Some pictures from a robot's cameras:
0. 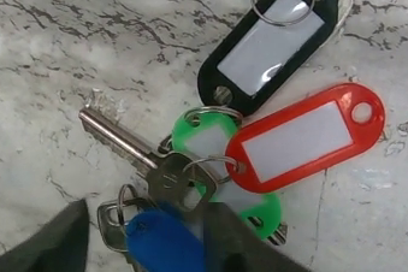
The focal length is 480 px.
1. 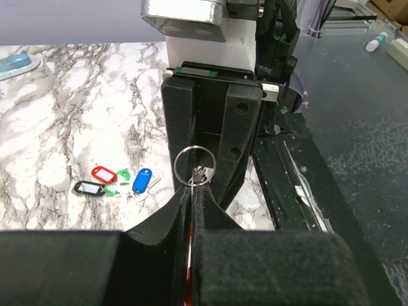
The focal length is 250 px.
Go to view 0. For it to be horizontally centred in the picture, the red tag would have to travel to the left.
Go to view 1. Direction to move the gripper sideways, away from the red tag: right.
